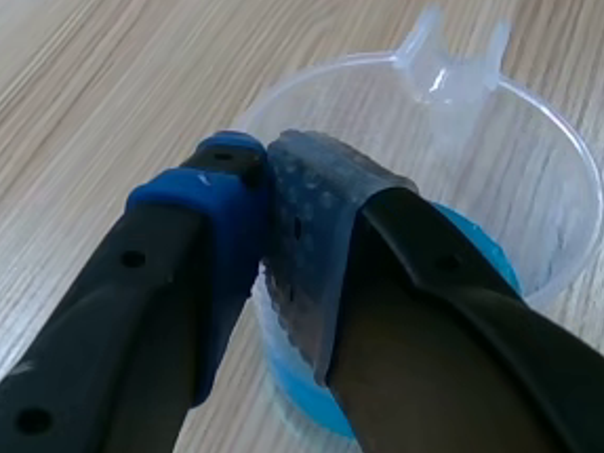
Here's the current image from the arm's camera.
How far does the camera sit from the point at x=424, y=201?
~10.8 cm
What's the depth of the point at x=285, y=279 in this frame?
~12.9 cm
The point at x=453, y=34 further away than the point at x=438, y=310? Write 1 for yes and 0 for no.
1
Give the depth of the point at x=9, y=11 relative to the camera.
~39.7 cm
